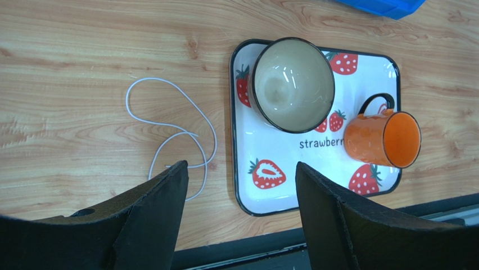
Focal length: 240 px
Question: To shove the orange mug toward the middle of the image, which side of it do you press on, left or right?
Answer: right

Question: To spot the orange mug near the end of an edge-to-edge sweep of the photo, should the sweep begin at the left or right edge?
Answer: left

